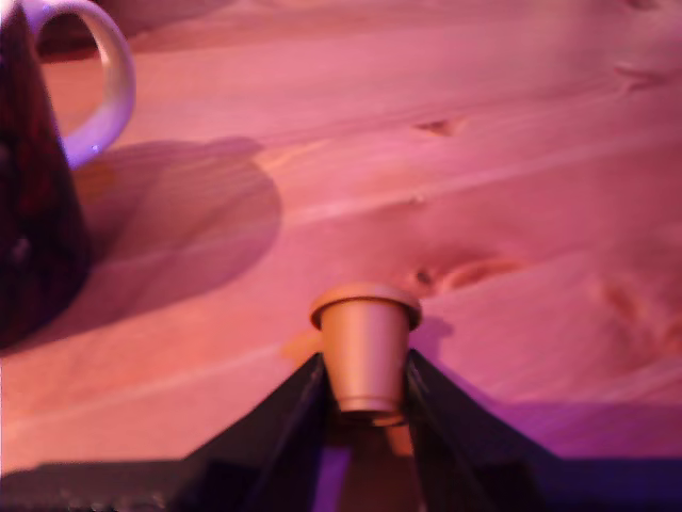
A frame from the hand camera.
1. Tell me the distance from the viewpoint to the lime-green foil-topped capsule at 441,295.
I'd need a view that shows the lime-green foil-topped capsule, and this one doesn't.
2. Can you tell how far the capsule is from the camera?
0.118 m
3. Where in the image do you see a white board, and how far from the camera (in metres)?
I don't see any white board in this image.
